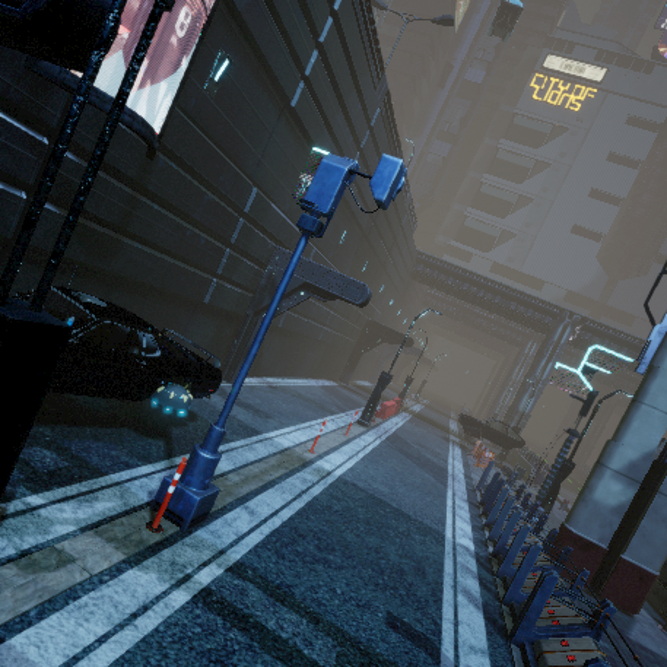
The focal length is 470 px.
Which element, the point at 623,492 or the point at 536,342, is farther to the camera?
the point at 536,342

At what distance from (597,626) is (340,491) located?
5.24 meters

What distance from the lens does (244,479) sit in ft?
27.6

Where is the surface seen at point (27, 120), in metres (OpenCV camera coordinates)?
(-4.70, -3.23, 7.24)

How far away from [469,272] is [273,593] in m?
36.4

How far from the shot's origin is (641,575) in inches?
429

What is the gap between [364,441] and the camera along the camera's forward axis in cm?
1679

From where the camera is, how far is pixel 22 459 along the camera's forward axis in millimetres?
5850

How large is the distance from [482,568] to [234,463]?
18.5ft

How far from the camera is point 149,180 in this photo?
9.67 meters

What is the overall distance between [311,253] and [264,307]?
4.41 metres

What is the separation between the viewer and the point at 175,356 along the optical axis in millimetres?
7785

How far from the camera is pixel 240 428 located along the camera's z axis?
1146 cm

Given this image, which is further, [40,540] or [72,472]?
[72,472]

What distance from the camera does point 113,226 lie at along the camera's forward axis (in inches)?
369

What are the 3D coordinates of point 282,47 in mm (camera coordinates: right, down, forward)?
(-1279, -6969, 11924)

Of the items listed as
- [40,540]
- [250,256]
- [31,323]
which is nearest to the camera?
[31,323]

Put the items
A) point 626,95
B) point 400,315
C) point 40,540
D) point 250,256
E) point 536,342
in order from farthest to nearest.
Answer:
point 626,95
point 536,342
point 400,315
point 250,256
point 40,540

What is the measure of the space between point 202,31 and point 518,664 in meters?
11.6

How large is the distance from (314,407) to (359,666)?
13.9m

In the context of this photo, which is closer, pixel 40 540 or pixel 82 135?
pixel 40 540

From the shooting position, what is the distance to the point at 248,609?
16.4 feet

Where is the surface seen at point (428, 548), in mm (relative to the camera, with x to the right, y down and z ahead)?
(1928, 4412, 9338)
